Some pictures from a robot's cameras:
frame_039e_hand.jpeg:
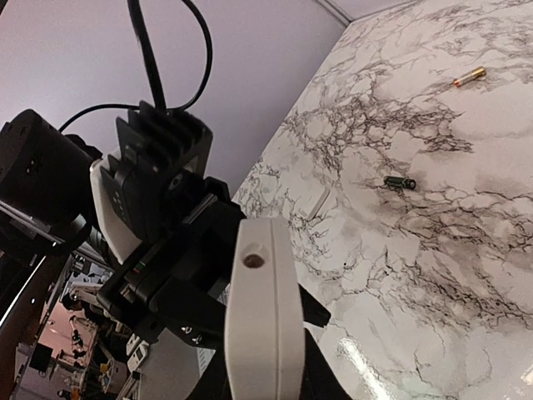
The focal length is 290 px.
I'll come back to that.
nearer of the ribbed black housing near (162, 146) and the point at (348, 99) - The ribbed black housing near (162, 146)
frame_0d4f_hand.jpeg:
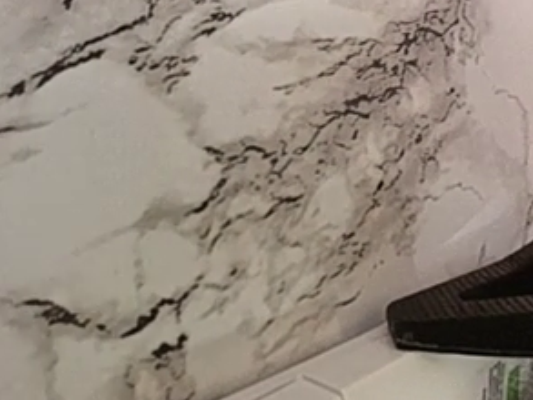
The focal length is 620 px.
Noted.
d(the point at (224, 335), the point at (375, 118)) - 59 mm
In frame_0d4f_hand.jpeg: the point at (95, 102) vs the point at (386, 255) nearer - The point at (95, 102)
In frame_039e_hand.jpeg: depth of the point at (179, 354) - 563 mm
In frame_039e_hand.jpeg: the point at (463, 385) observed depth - 138 mm
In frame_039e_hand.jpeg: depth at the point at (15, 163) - 111 mm
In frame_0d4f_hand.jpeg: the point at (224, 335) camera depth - 105 mm
